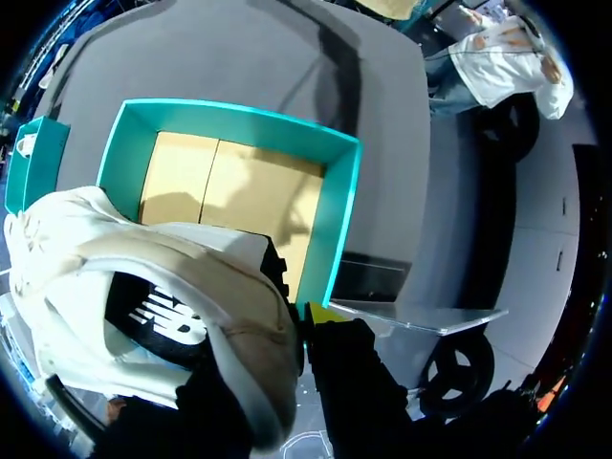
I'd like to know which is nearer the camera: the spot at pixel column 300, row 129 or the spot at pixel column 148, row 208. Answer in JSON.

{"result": "spot at pixel column 300, row 129"}

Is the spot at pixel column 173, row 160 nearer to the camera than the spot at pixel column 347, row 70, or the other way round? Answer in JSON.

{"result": "spot at pixel column 173, row 160"}

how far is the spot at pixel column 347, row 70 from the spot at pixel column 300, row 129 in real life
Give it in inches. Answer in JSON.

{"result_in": 12.3}

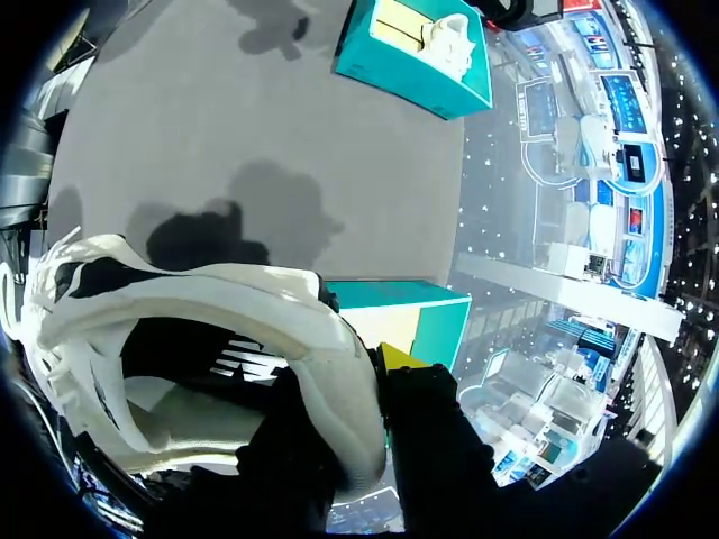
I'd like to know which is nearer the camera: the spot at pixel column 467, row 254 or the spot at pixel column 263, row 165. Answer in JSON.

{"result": "spot at pixel column 263, row 165"}

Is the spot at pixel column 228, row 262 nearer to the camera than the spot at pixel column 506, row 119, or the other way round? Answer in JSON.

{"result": "spot at pixel column 228, row 262"}

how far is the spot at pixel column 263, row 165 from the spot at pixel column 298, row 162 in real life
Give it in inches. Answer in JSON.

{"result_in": 2.4}

